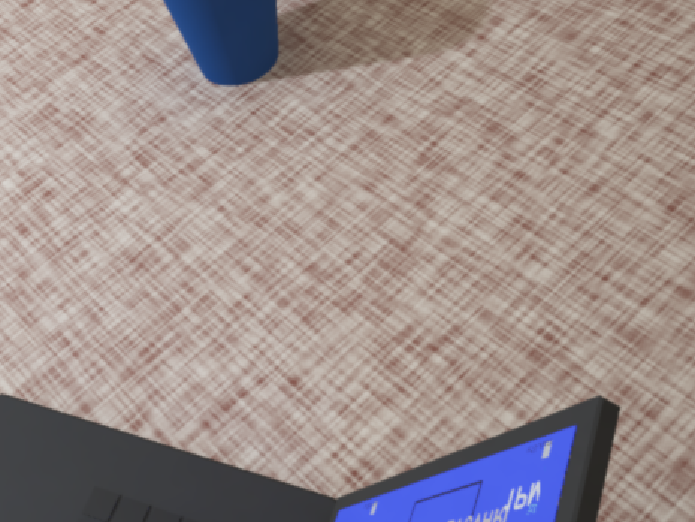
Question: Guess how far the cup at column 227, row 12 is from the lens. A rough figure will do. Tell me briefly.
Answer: Depth: 0.61 m.

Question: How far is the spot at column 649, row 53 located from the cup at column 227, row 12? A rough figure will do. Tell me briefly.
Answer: My estimate is 0.28 m.

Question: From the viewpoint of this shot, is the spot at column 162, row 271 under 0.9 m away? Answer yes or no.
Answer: Yes.

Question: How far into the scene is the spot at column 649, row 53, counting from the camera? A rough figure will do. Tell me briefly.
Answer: The camera is 0.64 m from the spot at column 649, row 53.

